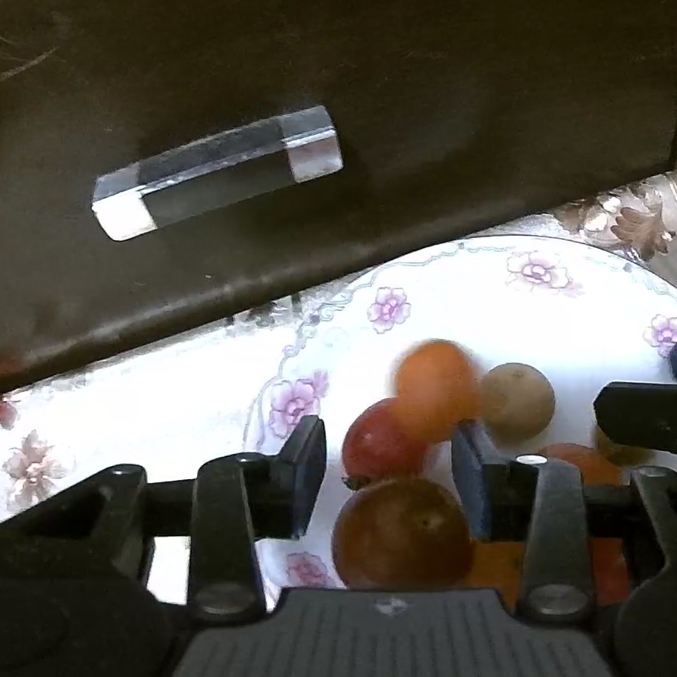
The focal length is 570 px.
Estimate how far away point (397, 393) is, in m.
0.196
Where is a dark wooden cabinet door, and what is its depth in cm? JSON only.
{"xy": [310, 75], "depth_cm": 18.6}
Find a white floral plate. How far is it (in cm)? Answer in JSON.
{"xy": [537, 305], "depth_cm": 22.4}
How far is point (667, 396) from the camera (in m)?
0.131
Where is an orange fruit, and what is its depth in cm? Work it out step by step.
Position in the image: (435, 389)
Edge pixels: (399, 416), (473, 362)
Span in pixels = √((473 - 399)² + (416 - 362)²) = 92 px
Actual span ≈ 3.2 cm
Depth = focal length · actual span / span in pixels = 570 · 3.2 / 92 = 19.8 cm
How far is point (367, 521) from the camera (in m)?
0.149
